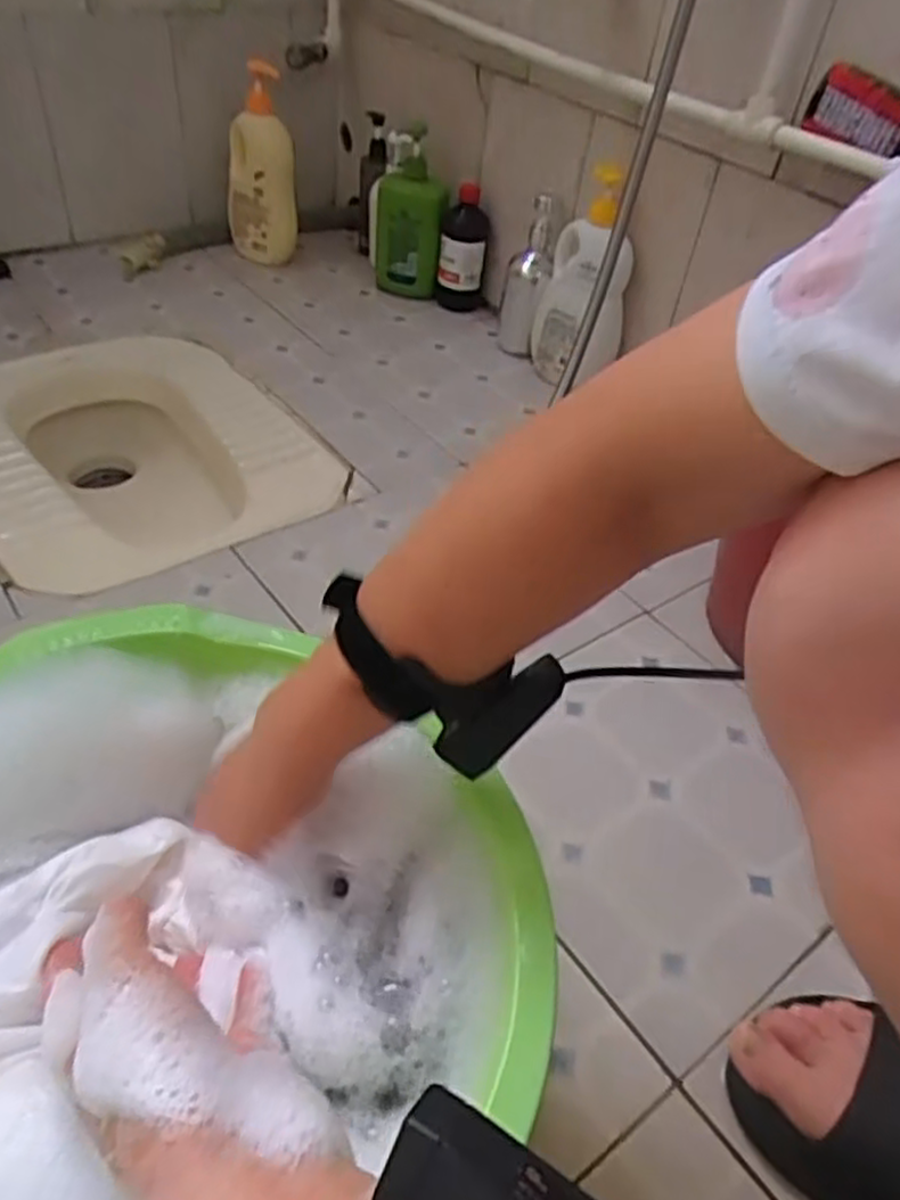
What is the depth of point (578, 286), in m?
1.009
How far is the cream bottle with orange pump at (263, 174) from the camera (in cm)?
123.7
